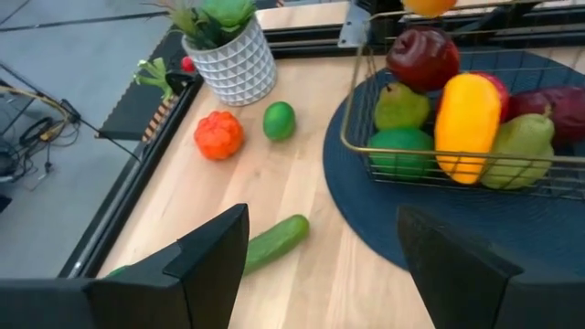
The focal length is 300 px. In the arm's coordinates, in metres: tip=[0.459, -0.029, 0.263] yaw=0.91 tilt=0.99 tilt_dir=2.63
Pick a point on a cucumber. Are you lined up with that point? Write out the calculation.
Cucumber: at (274, 241)
Where the gripper would land if lowered vertically: (359, 324)
Error right in the image ≈ -0.088 m
Error up in the image ≈ 0.089 m
Image right, in the arm's axes = (cos(yaw), sin(yaw)) = (cos(0.91), sin(0.91)) = (0.614, 0.790)
Image up, in the arm's axes = (-sin(yaw), cos(yaw)) = (-0.790, 0.614)
Move = error right · image right + error up · image up = -0.088 · (0.614, 0.790) + 0.089 · (-0.790, 0.614) = (-0.124, -0.015) m
New position = tip + move = (0.459, -0.029) + (-0.124, -0.015) = (0.335, -0.044) m
Length of the move = √((-0.124)² + (-0.015)²) = 0.125 m
Lined up (within 0.02 m)? 0.125 ≥ 0.02, so no
